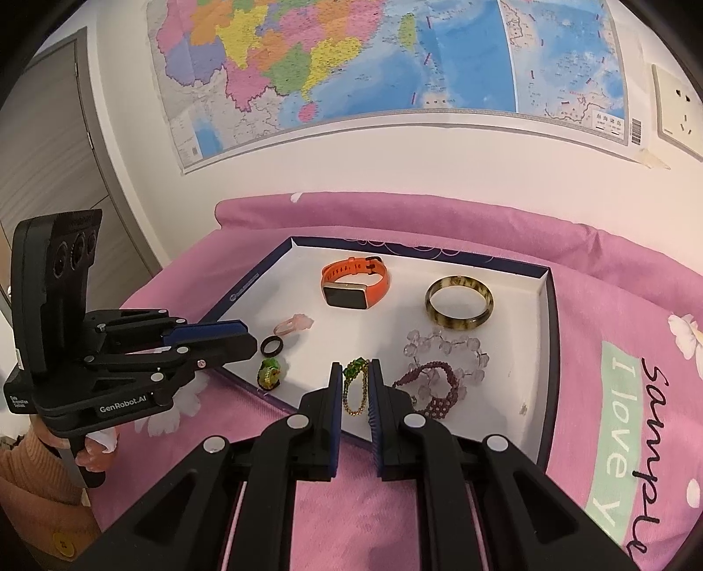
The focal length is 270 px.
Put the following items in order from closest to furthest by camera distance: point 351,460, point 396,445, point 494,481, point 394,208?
point 494,481 → point 396,445 → point 351,460 → point 394,208

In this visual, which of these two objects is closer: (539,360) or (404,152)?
(539,360)

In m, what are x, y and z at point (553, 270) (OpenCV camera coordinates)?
(0.199, -0.033, 0.212)

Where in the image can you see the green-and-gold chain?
(355, 387)

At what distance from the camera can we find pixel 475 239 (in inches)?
11.36

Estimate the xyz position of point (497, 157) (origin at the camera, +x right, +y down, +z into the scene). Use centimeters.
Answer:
(16.0, -16.3, 23.5)

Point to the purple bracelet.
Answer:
[433, 391]

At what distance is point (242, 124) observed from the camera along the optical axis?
38.1 cm

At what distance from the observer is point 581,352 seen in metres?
0.158

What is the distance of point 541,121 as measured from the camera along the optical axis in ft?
0.582

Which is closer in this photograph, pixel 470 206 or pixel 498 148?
pixel 498 148

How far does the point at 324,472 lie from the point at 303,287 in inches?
9.32

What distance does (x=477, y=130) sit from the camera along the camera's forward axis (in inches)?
8.93

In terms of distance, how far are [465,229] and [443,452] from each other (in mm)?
284

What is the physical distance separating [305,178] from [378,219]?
154mm

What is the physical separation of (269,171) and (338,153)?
16.0cm

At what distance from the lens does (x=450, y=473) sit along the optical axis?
0.055 metres

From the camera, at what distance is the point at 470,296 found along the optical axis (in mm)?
231

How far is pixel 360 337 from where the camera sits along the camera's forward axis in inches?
8.79
